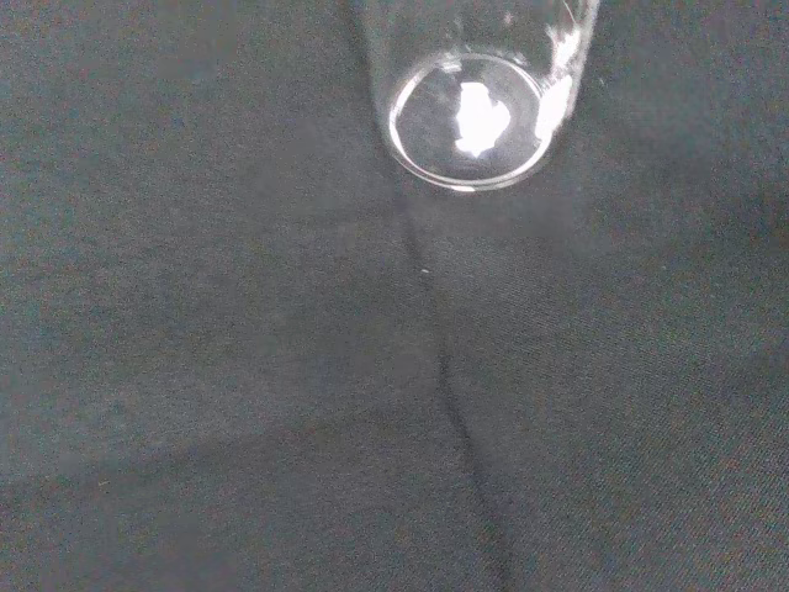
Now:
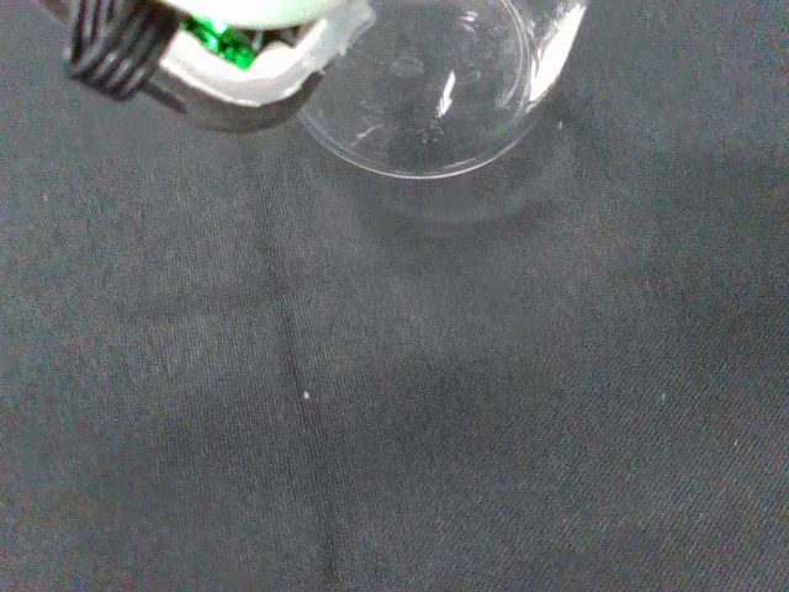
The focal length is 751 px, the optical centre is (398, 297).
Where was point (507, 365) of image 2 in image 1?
[558, 247]
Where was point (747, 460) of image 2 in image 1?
[724, 306]
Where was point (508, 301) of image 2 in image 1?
[559, 203]
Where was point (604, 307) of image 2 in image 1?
[629, 206]
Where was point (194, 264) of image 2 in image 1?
[335, 182]
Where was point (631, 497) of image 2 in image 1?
[642, 331]
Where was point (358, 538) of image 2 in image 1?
[459, 357]
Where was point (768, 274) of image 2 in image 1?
[752, 179]
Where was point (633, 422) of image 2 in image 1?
[645, 283]
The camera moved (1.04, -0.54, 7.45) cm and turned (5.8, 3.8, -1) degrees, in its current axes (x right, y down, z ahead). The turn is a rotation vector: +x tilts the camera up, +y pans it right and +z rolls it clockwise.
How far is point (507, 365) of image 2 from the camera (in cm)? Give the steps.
In image 1: (558, 247)
Lens distortion: small
Without the rotation = (558, 247) rotated by (-5.8, -3.8, 1) degrees = (507, 326)
Shift in y = 326 - 365 = -39 px
Pixels from centre = 326 - 297 = 29 px
Depth = (focal length × move down - pixels from centre × move ahead) / shift = (751 × (-0.54) - 29 × 7.45) / (-39) = (-405.54 - 216.05) / (-39) = -621.59 / (-39) = 15.9 cm
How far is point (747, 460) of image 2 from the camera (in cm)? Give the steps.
In image 1: (724, 306)
Lens distortion: small
Without the rotation = (724, 306) rotated by (-5.8, -3.8, 1) degrees = (667, 386)
Shift in x = 667 - 747 = -80 px
Pixels from centre = 667 - 398 = 269 px
Depth = (focal length × move right - pixels from centre × move ahead) / shift = (751 × 1.04 - 269 × 7.45) / (-80) = (781.04 - 2004.05) / (-80) = -1223.01 / (-80) = 15.3 cm
